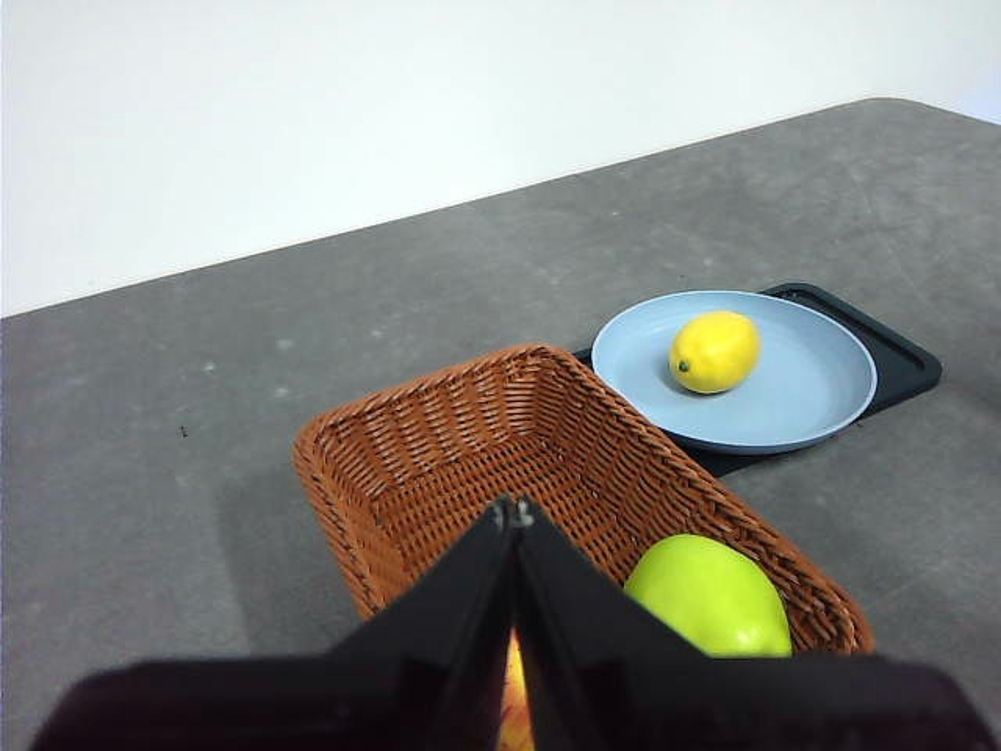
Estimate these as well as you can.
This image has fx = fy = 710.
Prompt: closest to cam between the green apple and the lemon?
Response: the green apple

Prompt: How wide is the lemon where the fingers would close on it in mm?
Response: ~63 millimetres

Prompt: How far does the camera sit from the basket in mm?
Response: ~493 millimetres

